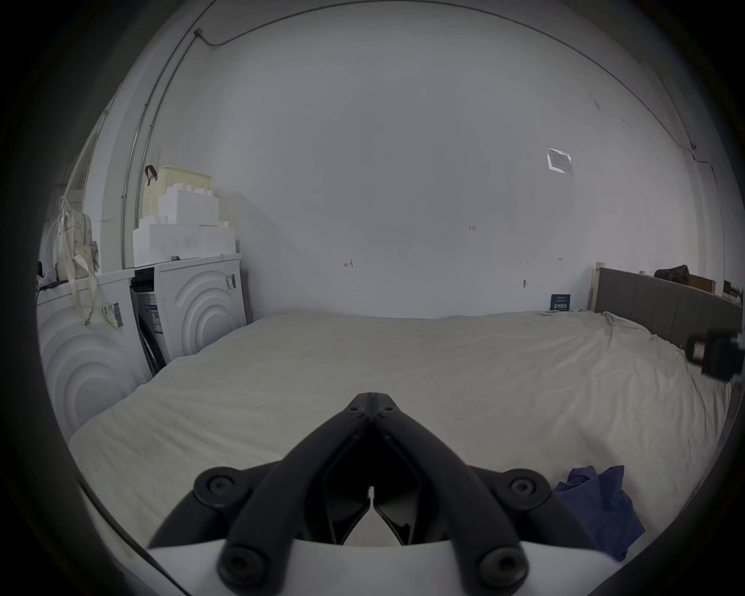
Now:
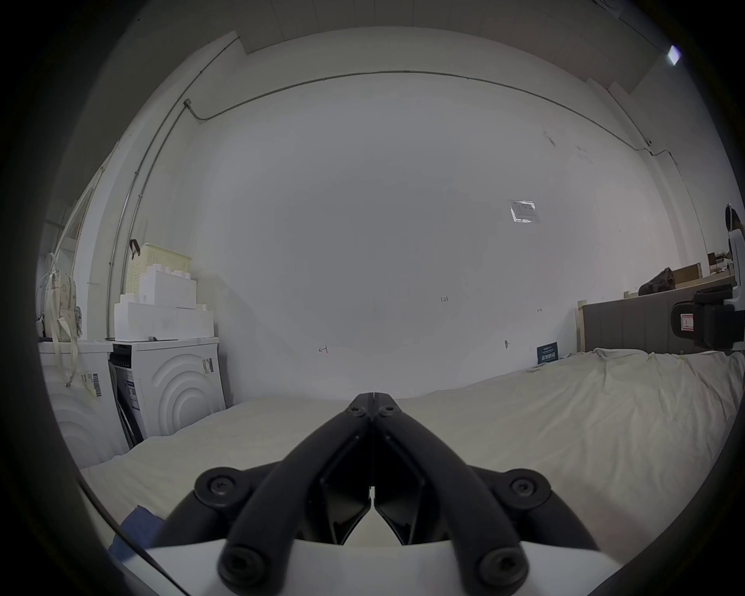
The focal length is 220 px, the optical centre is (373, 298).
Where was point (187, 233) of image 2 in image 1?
[205, 154]
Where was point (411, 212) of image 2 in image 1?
[447, 138]
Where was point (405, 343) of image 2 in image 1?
[430, 265]
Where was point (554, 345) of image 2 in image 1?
[568, 296]
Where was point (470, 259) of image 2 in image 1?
[501, 194]
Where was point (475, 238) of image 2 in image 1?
[509, 175]
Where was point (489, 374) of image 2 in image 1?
[504, 309]
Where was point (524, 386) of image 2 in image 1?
[536, 326]
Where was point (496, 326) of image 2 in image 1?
[518, 264]
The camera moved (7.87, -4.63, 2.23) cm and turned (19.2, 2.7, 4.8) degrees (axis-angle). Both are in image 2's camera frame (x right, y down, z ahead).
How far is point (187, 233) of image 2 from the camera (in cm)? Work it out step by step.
Same point in image 1: (205, 154)
Lens distortion: too large to triangulate
Estimated depth ~ 123.8 cm
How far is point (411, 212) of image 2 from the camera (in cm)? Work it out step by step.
Same point in image 1: (447, 138)
Lens distortion: too large to triangulate
Estimated depth ~ 116.4 cm
